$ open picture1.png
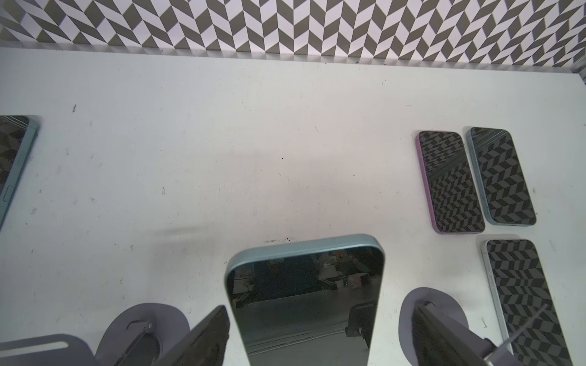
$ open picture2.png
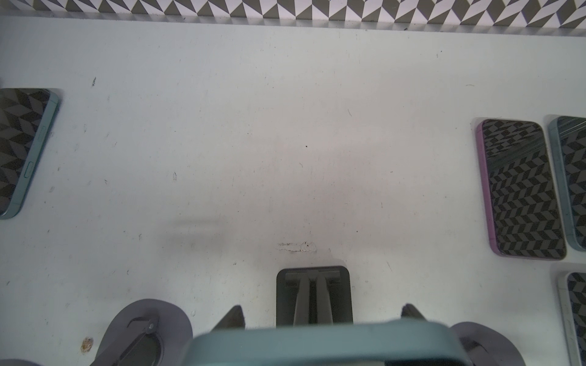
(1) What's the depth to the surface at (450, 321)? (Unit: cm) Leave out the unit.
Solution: 19.7
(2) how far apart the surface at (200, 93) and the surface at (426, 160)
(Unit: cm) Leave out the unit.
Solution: 28.8
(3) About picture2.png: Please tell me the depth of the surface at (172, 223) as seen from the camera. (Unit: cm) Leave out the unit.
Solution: 21.7
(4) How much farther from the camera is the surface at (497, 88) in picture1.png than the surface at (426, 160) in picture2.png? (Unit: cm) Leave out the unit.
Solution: 14.1
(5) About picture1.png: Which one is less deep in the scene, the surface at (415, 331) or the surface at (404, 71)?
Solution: surface at (415, 331)
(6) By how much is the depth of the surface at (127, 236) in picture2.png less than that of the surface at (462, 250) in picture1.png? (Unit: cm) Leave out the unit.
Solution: 5.8
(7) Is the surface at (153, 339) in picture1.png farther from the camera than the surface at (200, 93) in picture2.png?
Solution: no
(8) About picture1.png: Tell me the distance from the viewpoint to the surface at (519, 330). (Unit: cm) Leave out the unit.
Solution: 23.8
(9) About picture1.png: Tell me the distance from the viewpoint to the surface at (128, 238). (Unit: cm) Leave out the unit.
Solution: 23.2
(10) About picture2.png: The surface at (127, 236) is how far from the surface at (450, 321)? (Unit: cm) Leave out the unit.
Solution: 33.2
